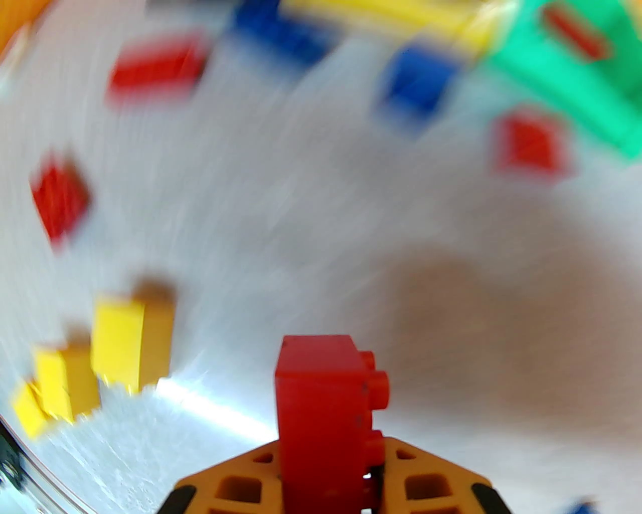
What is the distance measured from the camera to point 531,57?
124 millimetres

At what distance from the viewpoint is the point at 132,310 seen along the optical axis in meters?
0.136

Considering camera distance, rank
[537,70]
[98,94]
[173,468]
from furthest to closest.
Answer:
[98,94]
[173,468]
[537,70]

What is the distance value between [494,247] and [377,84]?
114 mm

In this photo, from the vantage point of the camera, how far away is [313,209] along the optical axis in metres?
0.167

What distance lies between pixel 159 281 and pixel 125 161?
0.084m

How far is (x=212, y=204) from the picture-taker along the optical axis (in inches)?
6.70

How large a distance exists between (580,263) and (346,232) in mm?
145

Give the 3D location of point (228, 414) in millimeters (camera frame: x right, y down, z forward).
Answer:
(-50, 73, 161)

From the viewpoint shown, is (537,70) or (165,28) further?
(165,28)

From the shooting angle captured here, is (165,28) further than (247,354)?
Yes

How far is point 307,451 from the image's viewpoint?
0.205 ft

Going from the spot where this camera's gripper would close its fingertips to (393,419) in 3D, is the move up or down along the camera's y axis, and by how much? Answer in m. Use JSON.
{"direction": "down", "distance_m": 0.024}

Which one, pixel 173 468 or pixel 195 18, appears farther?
pixel 195 18

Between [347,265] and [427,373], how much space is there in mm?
67

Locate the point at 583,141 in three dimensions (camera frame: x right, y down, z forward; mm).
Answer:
(181, -93, 163)

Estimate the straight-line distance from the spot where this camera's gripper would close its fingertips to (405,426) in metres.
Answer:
0.082

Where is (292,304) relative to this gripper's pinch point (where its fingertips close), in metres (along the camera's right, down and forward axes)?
(-0.017, -0.034, 0.074)

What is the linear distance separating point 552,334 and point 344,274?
0.410 feet

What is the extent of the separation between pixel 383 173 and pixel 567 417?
7.32 inches

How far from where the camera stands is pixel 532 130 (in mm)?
147

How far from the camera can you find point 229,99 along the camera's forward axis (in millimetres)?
176

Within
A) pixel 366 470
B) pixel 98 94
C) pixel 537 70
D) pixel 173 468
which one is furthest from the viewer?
pixel 98 94

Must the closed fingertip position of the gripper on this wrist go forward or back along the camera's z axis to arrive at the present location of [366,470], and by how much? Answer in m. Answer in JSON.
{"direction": "back", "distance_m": 0.023}

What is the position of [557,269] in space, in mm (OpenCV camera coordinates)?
(135, -3, 158)

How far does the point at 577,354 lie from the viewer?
15.3cm

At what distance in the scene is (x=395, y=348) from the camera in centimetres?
15.9
